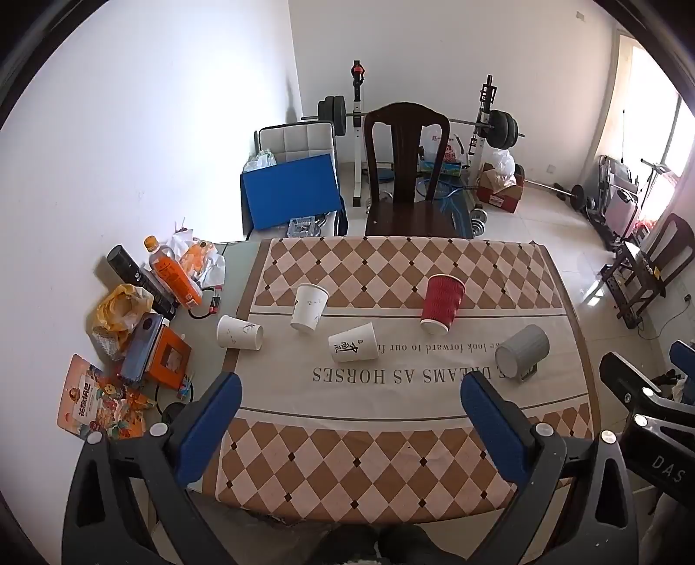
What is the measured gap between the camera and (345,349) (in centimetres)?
49.6

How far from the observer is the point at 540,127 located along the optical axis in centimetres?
162.0

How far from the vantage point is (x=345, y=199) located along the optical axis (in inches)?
80.65

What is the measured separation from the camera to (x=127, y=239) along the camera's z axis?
485mm

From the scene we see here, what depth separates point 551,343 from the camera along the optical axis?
512 mm

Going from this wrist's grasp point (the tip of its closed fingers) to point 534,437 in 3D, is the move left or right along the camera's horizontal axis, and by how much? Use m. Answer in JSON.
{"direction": "right", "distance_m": 0.062}

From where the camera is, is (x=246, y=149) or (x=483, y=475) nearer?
(x=483, y=475)

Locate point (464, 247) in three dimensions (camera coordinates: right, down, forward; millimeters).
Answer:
(329, -133, 703)

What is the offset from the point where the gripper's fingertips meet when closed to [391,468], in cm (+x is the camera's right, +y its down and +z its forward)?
(7.9, 28.0, 27.5)

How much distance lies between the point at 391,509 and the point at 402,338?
35.3 cm

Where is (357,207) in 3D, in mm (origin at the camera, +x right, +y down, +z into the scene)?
(73, -665, 1976)

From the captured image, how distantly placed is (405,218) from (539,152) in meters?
1.944

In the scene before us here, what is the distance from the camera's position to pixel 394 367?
0.522 metres

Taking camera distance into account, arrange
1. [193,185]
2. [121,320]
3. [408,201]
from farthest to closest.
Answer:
[408,201] > [193,185] > [121,320]

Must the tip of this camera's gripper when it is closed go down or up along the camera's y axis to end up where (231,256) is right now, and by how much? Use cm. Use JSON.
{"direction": "up", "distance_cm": 14.7}

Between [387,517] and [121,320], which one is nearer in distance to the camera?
[387,517]

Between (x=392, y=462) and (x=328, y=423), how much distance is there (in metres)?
0.143

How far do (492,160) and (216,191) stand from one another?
1.995 meters

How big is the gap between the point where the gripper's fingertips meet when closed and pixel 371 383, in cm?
40.6

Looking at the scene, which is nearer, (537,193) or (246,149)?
(246,149)

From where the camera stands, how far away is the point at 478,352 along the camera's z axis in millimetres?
523

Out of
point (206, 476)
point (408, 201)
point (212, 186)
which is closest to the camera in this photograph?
point (206, 476)

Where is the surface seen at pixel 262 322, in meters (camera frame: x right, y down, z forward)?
(-0.202, 0.065, 0.603)

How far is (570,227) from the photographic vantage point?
6.049ft

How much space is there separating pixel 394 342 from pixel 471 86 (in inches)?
85.16

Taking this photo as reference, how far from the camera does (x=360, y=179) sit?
2.081 m

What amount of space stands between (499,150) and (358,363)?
203.0 cm
